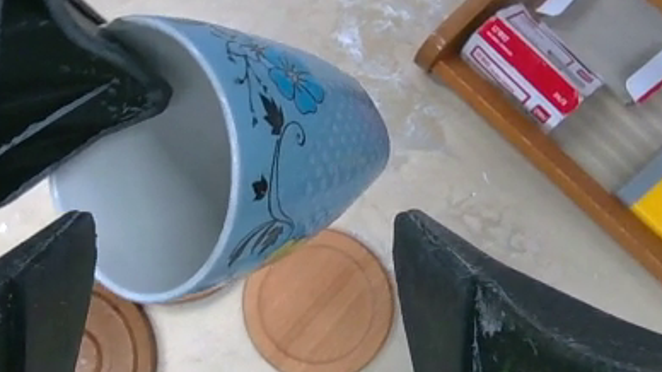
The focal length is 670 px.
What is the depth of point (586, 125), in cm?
39.3
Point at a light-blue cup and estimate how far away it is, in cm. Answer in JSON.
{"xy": [268, 139], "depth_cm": 17.3}
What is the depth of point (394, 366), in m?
0.39
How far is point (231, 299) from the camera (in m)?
0.42
